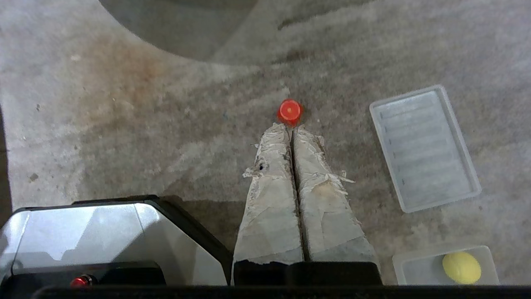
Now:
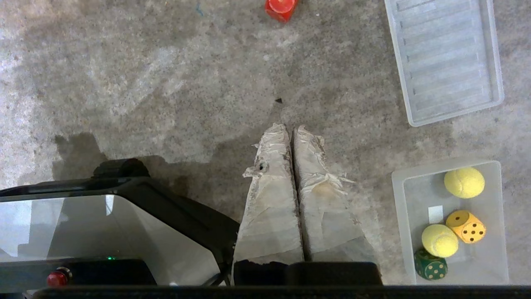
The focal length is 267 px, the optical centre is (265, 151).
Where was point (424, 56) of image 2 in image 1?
[407, 153]
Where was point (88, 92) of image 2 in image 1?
[127, 175]
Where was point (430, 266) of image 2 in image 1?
out of view
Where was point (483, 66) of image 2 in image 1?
[459, 162]
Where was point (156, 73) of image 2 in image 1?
[185, 162]
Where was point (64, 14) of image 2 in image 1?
[121, 116]
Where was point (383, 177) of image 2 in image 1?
[385, 261]
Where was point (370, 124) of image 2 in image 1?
[368, 209]
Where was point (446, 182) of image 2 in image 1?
[445, 267]
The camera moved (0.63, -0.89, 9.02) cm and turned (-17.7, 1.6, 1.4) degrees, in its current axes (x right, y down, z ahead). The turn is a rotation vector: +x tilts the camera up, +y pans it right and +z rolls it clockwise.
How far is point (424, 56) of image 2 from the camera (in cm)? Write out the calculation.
Same point in image 1: (407, 153)
Lens distortion: small
Corrected for the turn = (407, 153) rotated by (17.7, -1.6, -1.4) degrees = (403, 65)
Parallax in x = 403 − 424 = -21 px
Pixels from centre = 403 − 265 = 138 px
Depth = (focal length × move right − pixels from centre × move ahead) / parallax = (267 × 0.63 − 138 × 9.02) / (-21) = (168.21 − 1244.76) / (-21) = -1076.55 / (-21) = 51.3 cm
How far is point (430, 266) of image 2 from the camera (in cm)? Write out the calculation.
Same point in image 1: out of view, so can't triangulate
Depth by eye ≈ 55.1 cm
